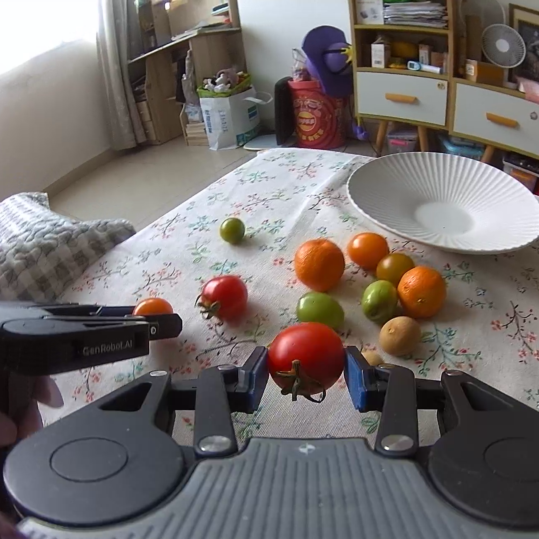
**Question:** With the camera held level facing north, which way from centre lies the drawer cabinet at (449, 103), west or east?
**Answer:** east

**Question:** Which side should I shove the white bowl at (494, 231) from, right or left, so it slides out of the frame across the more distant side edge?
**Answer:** right

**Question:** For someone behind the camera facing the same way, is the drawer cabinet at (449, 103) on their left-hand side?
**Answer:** no

